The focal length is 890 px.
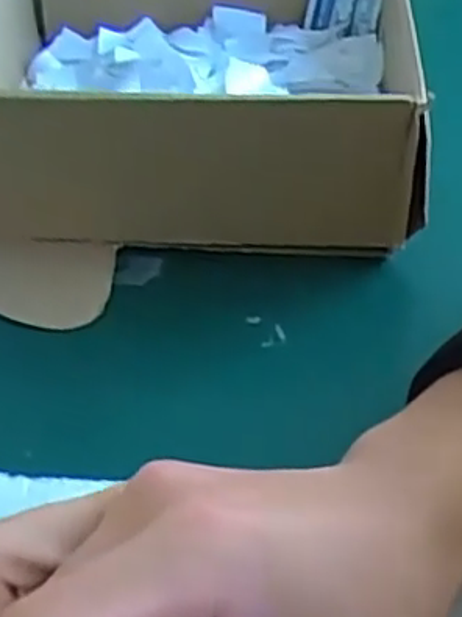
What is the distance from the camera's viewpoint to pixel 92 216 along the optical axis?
38.9 cm

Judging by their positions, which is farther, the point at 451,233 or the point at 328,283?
the point at 451,233

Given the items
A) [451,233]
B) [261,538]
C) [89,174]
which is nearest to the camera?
[261,538]

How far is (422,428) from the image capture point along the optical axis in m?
0.25

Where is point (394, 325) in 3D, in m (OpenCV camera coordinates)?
(0.073, 0.008, 0.395)

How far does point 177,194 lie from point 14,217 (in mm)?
71

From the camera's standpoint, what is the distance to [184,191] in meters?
0.38

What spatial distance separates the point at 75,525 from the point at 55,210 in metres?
0.21

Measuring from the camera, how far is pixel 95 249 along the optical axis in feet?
1.31

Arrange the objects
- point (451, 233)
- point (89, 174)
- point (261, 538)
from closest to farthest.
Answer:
point (261, 538)
point (89, 174)
point (451, 233)

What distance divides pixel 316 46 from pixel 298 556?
0.37 m

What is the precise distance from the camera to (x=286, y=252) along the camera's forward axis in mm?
393

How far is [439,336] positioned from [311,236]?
0.07 m

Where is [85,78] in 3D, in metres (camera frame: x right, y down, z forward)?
(-0.076, -0.120, 0.485)

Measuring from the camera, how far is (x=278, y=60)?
0.48 m

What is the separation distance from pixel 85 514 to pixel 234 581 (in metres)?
0.05

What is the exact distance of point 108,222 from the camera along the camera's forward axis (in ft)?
1.28

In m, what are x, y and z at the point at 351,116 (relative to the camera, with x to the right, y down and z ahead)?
(0.046, -0.073, 0.346)

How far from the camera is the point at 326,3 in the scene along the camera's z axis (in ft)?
1.68

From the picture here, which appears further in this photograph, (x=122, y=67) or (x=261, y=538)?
(x=122, y=67)

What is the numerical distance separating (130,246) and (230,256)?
0.144ft

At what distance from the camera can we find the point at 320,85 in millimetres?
461
